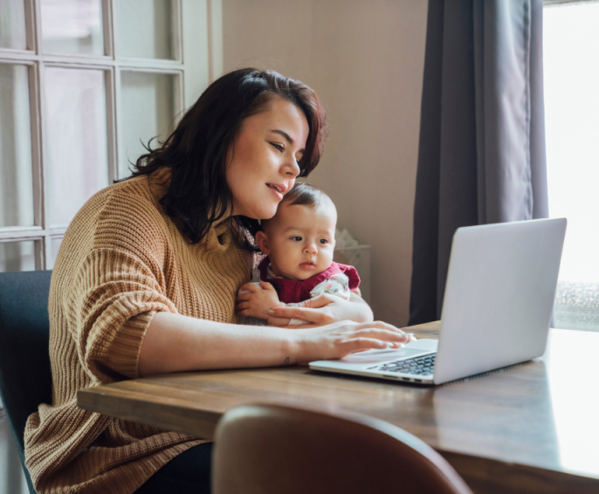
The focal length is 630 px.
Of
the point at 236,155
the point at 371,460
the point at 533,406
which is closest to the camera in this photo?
the point at 371,460

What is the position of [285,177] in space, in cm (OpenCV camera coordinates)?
(-4, -17, 154)

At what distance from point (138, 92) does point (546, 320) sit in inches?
72.3

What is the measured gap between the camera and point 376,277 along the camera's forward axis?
290 centimetres

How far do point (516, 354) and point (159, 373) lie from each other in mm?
614

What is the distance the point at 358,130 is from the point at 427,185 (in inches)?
23.3

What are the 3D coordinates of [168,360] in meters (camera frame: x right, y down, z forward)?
(-0.22, 0.19, 1.05)

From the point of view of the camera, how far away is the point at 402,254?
2.80 m

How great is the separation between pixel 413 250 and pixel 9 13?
1.68 metres

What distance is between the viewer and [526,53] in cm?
222

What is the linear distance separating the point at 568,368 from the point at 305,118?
34.8 inches

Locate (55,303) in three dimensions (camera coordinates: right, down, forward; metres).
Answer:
(-0.50, 0.12, 1.28)

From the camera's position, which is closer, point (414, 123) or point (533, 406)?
point (533, 406)

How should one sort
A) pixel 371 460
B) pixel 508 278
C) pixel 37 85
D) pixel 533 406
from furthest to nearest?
pixel 37 85 → pixel 508 278 → pixel 533 406 → pixel 371 460

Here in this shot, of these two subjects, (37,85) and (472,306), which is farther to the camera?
(37,85)

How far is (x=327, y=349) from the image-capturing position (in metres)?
1.10

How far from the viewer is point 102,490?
109 centimetres

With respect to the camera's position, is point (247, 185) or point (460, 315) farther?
point (247, 185)

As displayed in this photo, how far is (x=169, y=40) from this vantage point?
2541mm

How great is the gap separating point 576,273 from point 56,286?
1.85 metres

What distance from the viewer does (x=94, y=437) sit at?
1.17 meters

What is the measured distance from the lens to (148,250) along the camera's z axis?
1.19 m

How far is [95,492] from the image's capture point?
3.59 feet
